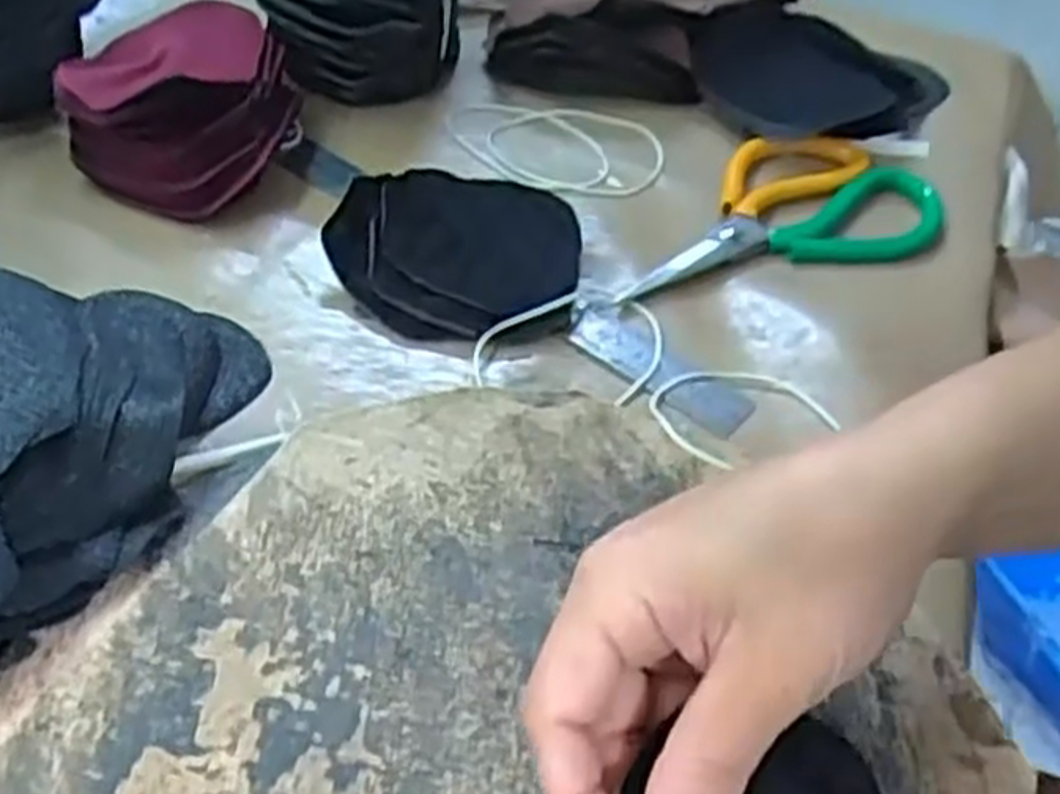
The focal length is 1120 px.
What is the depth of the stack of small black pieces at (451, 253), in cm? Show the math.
Endpoints: (322, 247), (582, 247)
Real span ≈ 11.4 cm
Apparent span = 582 - 322 = 260 px
Depth = focal length * real span / apparent span = 1120 * 11.4 / 260 = 49.1 cm
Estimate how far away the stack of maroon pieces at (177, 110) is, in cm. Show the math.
Endpoints: (70, 155), (281, 52)
Real span ≈ 11.1 cm
Apparent span = sqrt((281 - 70)^2 + (155 - 52)^2) = 235 px
Depth = focal length * real span / apparent span = 1120 * 11.1 / 235 = 52.9 cm
